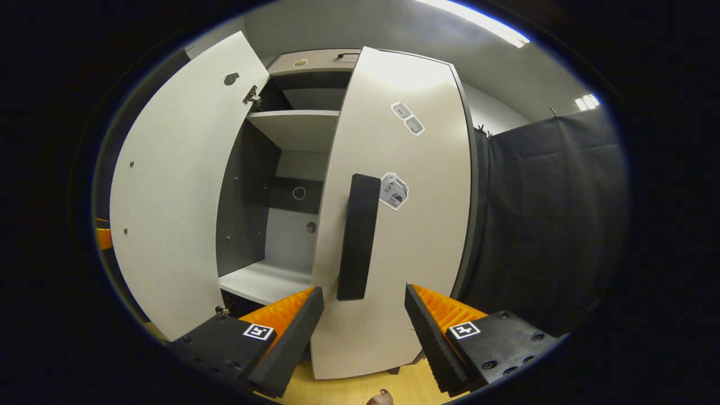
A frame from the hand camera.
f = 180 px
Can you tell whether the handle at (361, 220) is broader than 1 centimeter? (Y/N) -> Y
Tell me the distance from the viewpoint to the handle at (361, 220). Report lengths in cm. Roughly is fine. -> It's roughly 17 centimeters from the lens.
